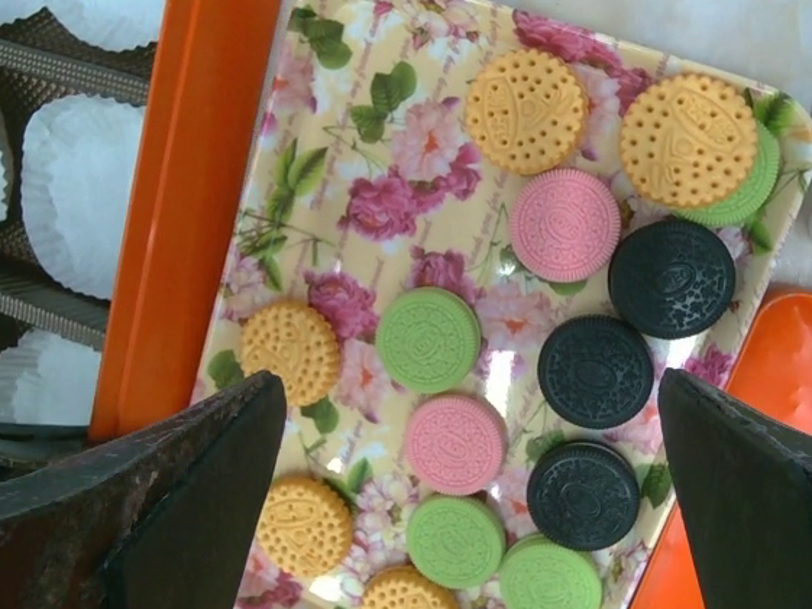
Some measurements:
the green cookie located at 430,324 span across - 4.6 cm
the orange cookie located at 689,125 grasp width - 4.6 cm
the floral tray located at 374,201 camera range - 27.3 cm
